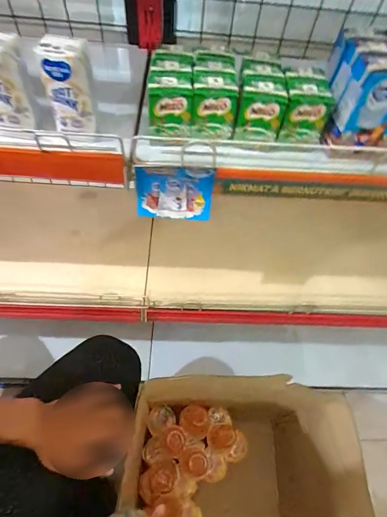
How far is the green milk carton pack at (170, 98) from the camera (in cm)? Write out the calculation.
Opposite edges: (170, 50), (167, 136)
Real span ≈ 11.0 cm
Span in the image = √((170 - 167)² + (136 - 50)²) = 86 px
Focal length ≈ 310 px
Depth = focal length × real span / span in the image = 310 × 11.0 / 86 = 39.7 cm
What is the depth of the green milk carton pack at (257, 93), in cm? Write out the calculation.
Opposite edges: (265, 55), (256, 141)
Real span ≈ 11.2 cm
Span in the image = √((265 - 256)² + (141 - 55)²) = 86 px
Depth = focal length × real span / span in the image = 310 × 11.2 / 86 = 40.4 cm
